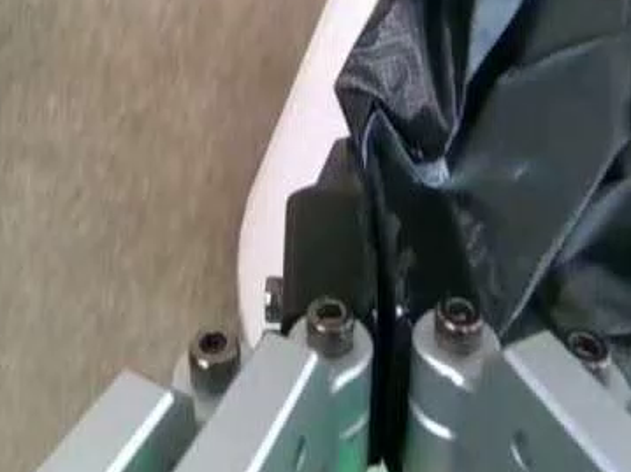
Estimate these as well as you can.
(1) Given point [442, 448] and point [183, 228], return the one closer to the camera.
(1) point [442, 448]
(2) point [183, 228]
Solution: 1
(2) please estimate depth for point [4, 337]
(1) 34 centimetres
(2) 73 centimetres
Solution: 1
(3) How far does the camera sit from point [94, 221]?
(1) 5 centimetres
(2) 19 centimetres
(3) 10 centimetres
(4) 37 centimetres
Solution: 4
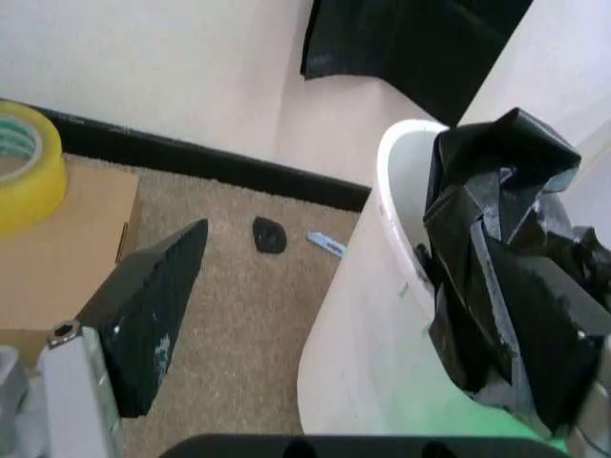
(4) Given point [449, 45] and point [474, 221], return the one closer to the camera.
(1) point [449, 45]
(2) point [474, 221]
Solution: 2
(5) please estimate depth for point [549, 414]
(1) 5 centimetres
(2) 8 centimetres
(3) 2 centimetres
(4) 3 centimetres
Solution: 2
(6) How far does the camera sit from point [107, 258]?
(1) 36 centimetres
(2) 53 centimetres
Solution: 1
